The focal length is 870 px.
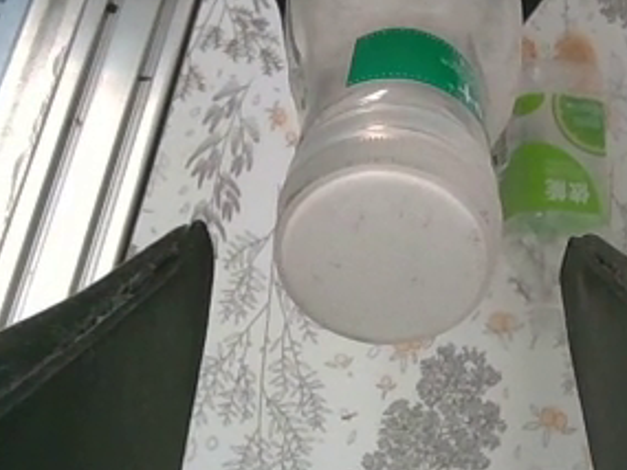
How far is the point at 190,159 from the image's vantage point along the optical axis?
50.8cm

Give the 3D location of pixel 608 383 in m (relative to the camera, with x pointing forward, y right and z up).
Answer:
(0.118, 0.041, -0.020)

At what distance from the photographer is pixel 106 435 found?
0.103m

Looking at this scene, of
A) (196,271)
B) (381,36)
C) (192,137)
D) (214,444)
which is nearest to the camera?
(196,271)

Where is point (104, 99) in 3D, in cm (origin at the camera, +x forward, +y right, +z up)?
(50.7, -12.0, 7.9)

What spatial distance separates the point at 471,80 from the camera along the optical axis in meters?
0.182

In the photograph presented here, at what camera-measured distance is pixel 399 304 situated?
0.155 meters

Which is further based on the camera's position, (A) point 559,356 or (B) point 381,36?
(A) point 559,356

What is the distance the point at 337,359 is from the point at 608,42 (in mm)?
288

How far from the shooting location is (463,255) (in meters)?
0.147

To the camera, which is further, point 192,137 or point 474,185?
point 192,137

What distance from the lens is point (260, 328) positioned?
0.493 m

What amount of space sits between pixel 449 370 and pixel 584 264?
382 millimetres

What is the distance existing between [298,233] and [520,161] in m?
0.368

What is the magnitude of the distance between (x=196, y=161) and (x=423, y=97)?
0.361 m

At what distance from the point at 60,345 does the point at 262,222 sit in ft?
1.342

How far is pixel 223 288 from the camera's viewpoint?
0.494m

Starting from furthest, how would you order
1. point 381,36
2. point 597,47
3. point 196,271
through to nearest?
point 597,47, point 381,36, point 196,271

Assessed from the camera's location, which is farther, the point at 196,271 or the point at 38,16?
the point at 38,16

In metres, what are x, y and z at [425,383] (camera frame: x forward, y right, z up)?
(0.501, 0.065, -0.084)

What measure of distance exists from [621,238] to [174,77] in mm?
297

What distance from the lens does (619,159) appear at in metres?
0.556

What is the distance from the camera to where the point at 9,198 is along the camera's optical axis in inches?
19.13
